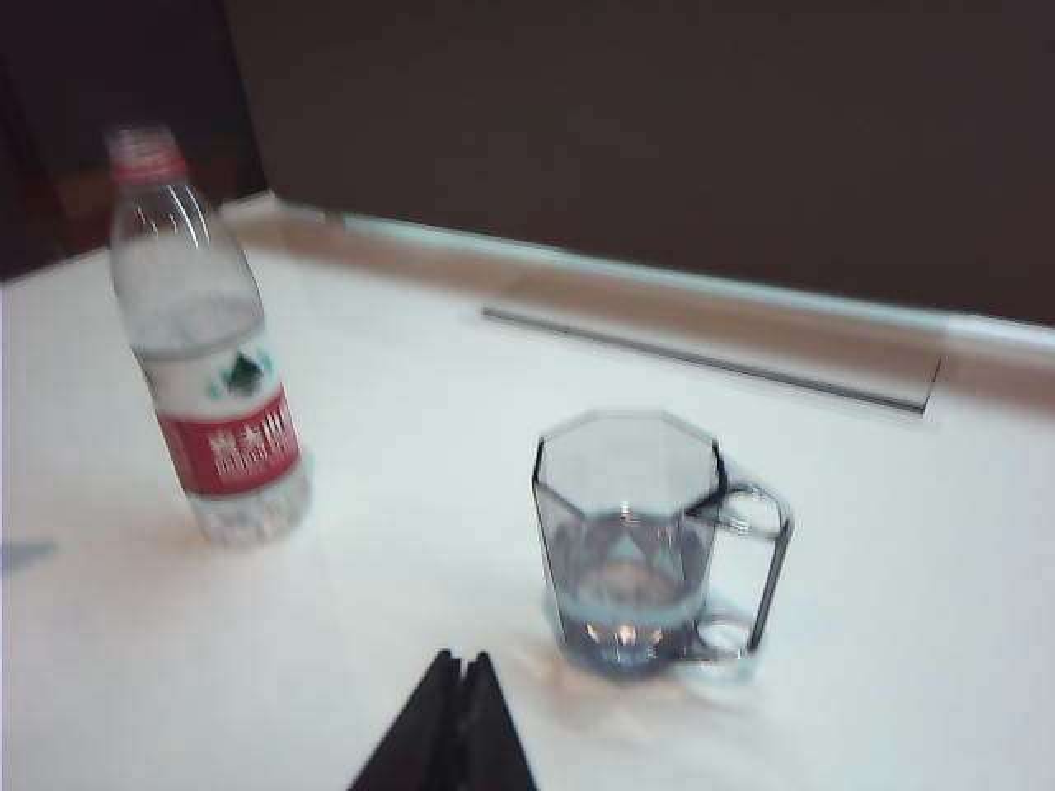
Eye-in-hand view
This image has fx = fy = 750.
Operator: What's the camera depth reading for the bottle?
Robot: Around 35.3cm
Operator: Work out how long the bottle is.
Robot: Around 22.2cm
